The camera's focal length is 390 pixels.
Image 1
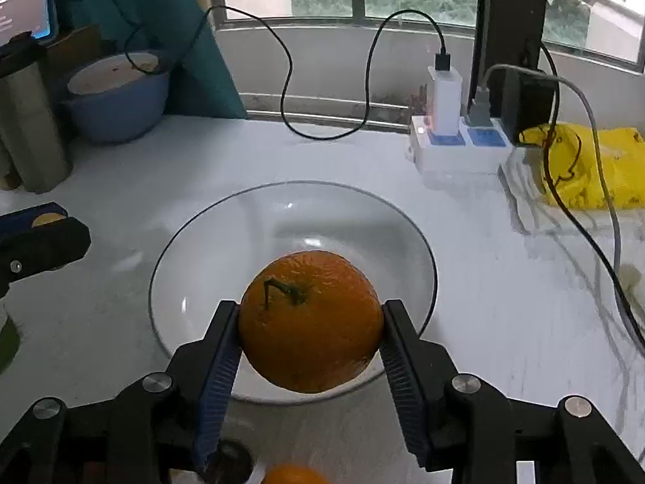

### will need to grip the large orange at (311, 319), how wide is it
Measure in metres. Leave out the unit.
0.041

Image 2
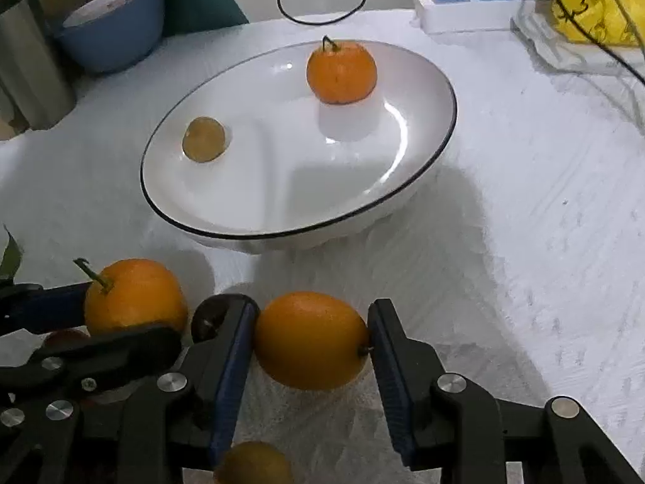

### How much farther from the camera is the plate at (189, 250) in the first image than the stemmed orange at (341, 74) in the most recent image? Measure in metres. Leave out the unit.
0.041

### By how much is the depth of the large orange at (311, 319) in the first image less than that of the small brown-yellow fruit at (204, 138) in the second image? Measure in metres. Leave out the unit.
0.123

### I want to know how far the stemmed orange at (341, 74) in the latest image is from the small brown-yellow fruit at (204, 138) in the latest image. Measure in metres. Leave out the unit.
0.090

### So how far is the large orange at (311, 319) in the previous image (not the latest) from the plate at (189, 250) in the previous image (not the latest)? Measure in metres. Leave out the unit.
0.186

